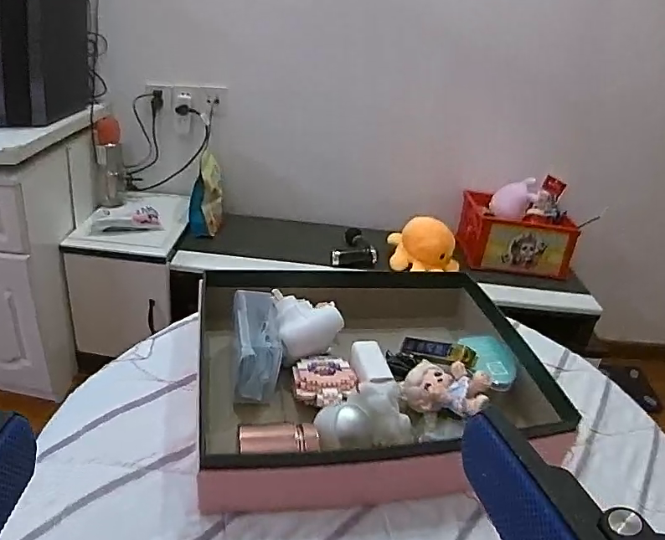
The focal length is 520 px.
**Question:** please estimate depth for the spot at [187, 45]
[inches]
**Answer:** 53.3 inches

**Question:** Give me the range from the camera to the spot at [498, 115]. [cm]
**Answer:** 146.5 centimetres

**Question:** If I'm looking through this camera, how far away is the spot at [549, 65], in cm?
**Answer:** 139.3 centimetres

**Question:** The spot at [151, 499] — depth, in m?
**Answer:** 0.306 metres

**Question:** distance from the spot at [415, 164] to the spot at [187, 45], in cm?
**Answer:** 76.3 centimetres

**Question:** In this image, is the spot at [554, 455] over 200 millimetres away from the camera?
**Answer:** Yes

